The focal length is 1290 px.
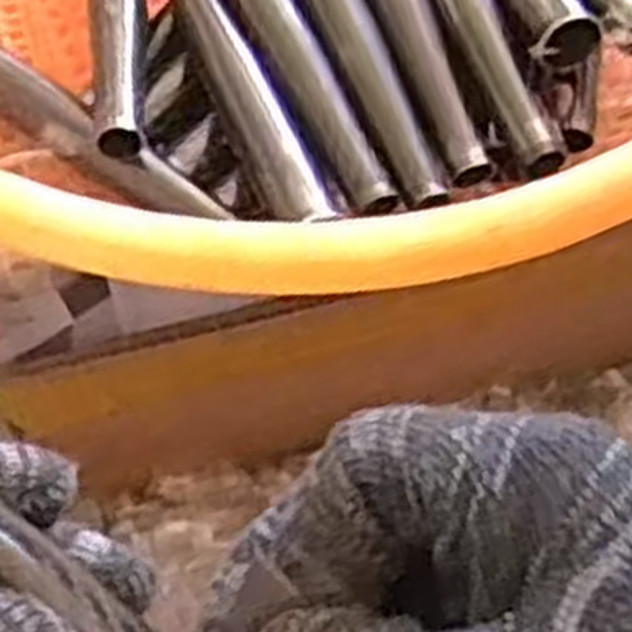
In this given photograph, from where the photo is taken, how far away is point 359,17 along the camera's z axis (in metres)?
0.482

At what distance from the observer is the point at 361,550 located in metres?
0.245

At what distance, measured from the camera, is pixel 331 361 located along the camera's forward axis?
70.3 cm

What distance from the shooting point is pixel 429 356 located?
2.401ft

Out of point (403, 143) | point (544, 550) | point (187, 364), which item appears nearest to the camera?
point (544, 550)

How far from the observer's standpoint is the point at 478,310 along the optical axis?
725 mm

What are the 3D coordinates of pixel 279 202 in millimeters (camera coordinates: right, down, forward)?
(-13, -39, 443)

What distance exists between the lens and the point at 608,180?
0.356 m

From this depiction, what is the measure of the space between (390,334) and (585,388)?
12.9 centimetres

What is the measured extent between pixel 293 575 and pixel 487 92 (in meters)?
0.266

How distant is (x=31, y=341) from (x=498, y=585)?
0.338m

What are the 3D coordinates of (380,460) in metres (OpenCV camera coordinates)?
(0.012, 0.027, 0.240)

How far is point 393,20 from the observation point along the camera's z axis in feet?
1.584

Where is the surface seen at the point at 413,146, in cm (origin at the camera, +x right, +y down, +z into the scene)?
(3.4, -6.0, 46.1)

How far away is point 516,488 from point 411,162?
9.53 inches

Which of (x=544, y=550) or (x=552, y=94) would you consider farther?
(x=552, y=94)

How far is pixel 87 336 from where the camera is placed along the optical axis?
546mm

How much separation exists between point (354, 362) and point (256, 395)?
0.058 meters

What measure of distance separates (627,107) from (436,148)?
0.086 m

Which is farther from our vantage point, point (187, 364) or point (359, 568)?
point (187, 364)

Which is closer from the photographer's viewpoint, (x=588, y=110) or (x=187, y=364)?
(x=588, y=110)

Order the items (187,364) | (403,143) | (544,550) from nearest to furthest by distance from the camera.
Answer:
(544,550) → (403,143) → (187,364)

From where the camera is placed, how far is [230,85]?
0.466m
